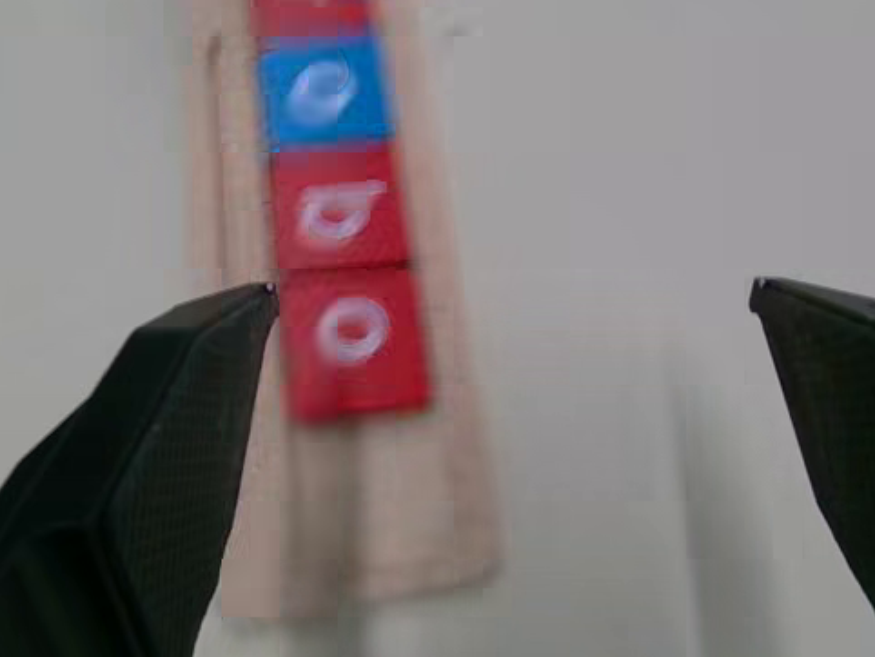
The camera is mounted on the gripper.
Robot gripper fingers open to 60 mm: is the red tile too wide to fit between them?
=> No
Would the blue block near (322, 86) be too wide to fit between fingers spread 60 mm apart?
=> No
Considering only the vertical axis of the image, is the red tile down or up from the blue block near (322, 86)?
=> Down
